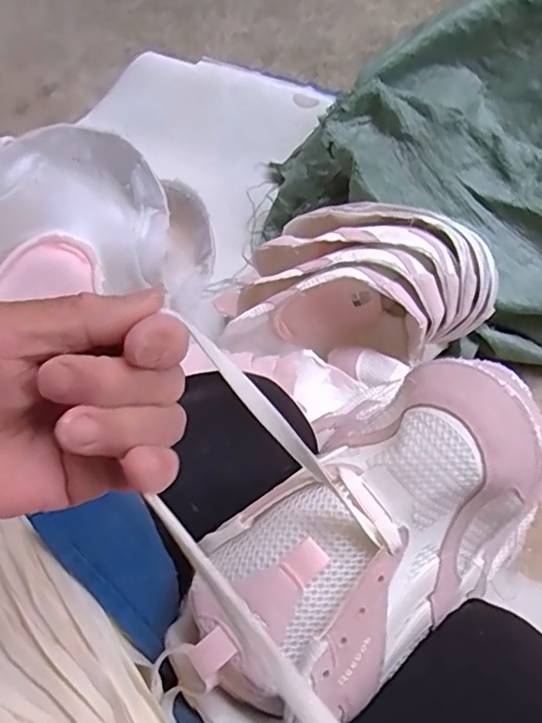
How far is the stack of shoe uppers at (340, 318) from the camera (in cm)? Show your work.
Edges: (244, 370), (456, 222)
Physical size ≈ 29.7 cm
Size in the image = √((456 − 244)² + (370 − 222)²) = 259 px
Focal length ≈ 580 px
Depth = focal length × physical size ÷ size in the image = 580 × 29.7 ÷ 259 = 66.5 cm
